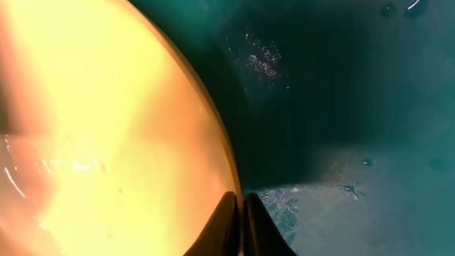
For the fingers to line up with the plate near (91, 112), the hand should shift 2.6 in to the left.
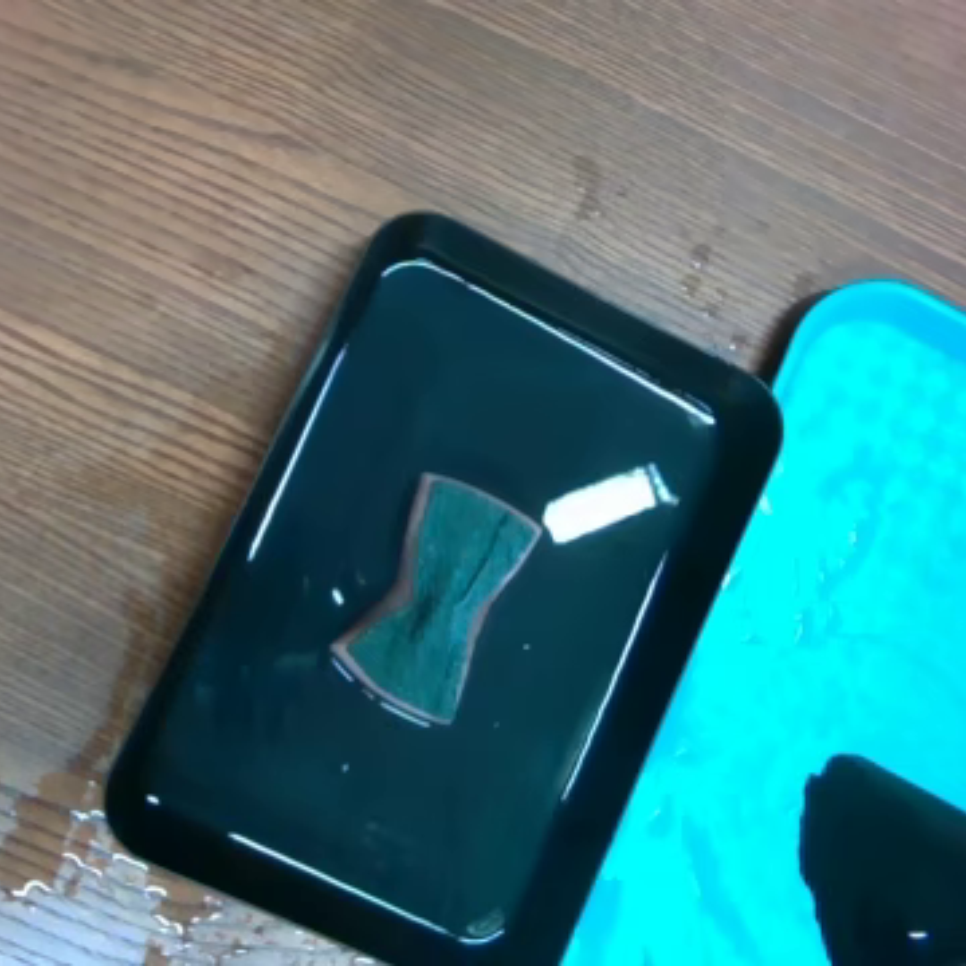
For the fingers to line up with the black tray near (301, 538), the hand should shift 1.4 in to the left.
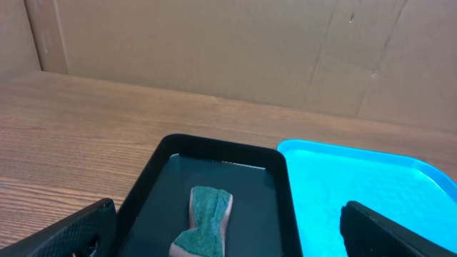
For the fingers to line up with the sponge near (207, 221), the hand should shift 0.9 in to the left.
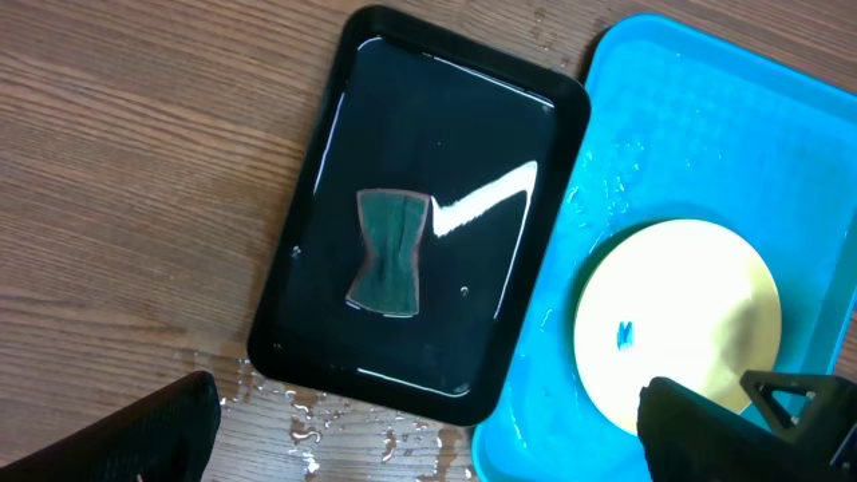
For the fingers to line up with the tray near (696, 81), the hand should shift 8.9 in to the right.
